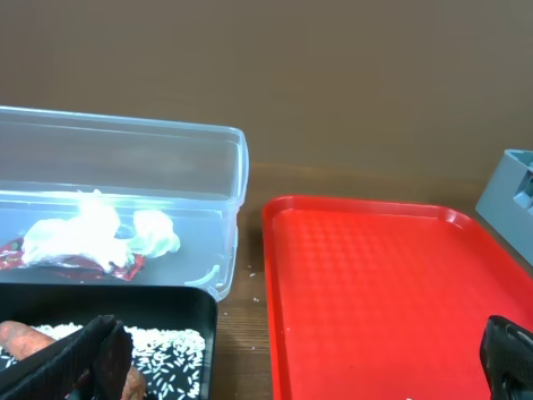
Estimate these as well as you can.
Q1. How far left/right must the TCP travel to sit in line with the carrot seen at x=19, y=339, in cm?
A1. left 19.4 centimetres

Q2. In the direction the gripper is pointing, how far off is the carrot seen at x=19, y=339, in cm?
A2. 11.0 centimetres

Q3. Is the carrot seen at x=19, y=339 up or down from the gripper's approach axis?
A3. down

